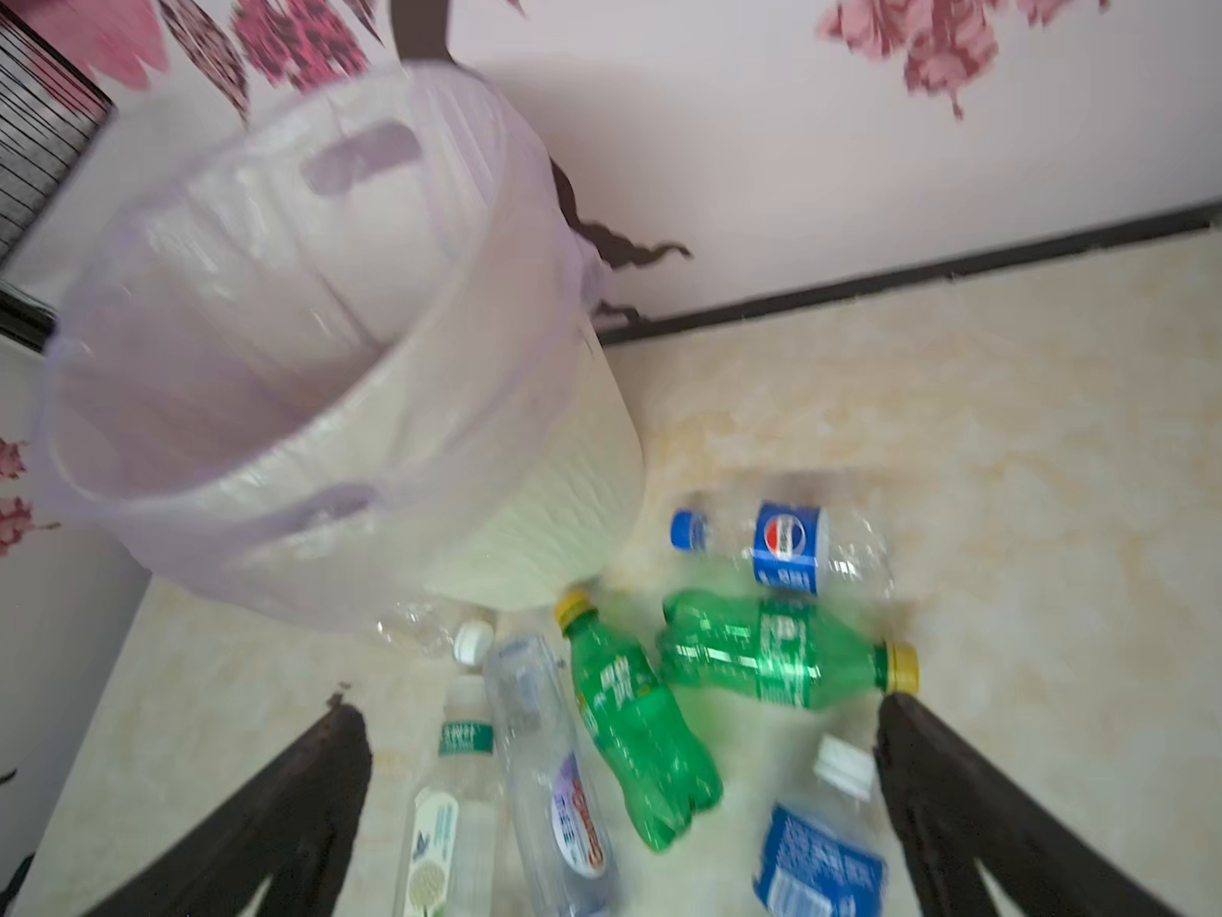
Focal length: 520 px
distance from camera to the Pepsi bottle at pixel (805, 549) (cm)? The Pepsi bottle at pixel (805, 549) sits about 34.6 cm away.
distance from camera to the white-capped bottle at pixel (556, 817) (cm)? The white-capped bottle at pixel (556, 817) sits about 32.6 cm away.
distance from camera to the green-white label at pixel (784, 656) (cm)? The green-white label at pixel (784, 656) sits about 32.0 cm away.
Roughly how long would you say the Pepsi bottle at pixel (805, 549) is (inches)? About 6.0 in, I think.
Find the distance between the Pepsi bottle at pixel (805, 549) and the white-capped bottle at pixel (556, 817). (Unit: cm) They're about 22.3 cm apart.
